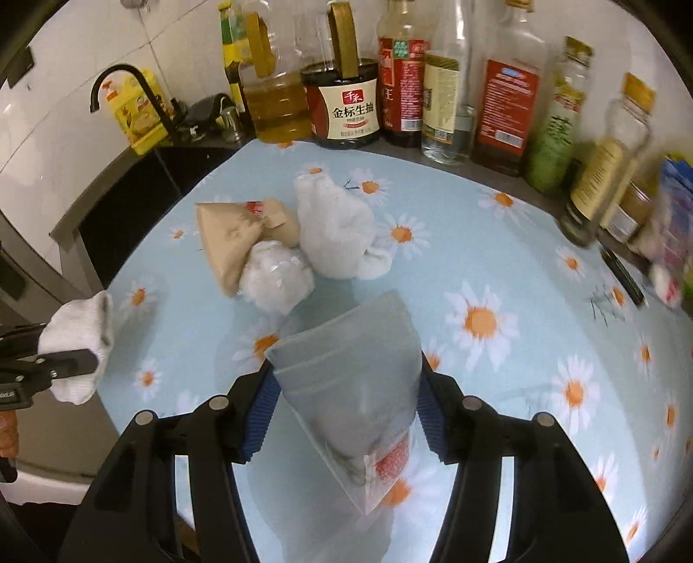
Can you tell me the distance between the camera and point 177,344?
0.20 m

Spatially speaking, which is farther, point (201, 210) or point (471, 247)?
point (471, 247)

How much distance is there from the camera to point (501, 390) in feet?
0.49

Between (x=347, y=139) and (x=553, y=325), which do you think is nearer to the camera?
(x=553, y=325)

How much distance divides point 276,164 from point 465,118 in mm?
243

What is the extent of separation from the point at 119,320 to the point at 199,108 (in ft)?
1.68

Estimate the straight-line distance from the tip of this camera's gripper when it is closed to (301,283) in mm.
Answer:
73

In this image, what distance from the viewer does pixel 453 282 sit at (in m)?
0.20

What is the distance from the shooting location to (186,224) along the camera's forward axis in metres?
0.28

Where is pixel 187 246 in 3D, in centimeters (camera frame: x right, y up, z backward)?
(-17.6, 4.6, -26.2)

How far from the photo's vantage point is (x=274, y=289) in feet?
0.58

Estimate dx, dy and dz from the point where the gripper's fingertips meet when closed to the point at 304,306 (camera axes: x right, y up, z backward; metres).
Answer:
(-0.032, 0.022, -0.076)

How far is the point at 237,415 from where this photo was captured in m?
0.07

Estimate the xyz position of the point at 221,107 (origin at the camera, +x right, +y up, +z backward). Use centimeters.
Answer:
(-26.2, 38.4, -42.8)

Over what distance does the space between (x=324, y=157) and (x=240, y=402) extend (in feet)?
1.02

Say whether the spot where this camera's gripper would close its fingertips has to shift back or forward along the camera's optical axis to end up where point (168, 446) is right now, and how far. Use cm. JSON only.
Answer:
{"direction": "back", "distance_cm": 7.0}

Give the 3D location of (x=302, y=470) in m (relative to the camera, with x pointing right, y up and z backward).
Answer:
(-0.026, -0.119, -0.142)

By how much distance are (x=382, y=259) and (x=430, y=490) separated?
173mm

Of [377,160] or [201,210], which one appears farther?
[377,160]

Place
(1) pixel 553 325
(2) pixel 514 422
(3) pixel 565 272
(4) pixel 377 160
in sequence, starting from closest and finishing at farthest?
(2) pixel 514 422 → (1) pixel 553 325 → (3) pixel 565 272 → (4) pixel 377 160

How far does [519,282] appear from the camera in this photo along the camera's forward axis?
0.19 m

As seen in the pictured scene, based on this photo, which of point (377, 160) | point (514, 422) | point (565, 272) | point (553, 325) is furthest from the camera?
point (377, 160)

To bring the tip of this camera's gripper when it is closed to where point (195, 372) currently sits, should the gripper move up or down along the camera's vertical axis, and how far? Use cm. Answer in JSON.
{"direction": "down", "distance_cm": 3.3}

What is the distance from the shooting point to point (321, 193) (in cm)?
18.0

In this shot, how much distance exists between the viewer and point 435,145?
264 mm

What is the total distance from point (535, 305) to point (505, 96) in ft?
0.70

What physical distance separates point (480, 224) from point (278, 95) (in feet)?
1.02
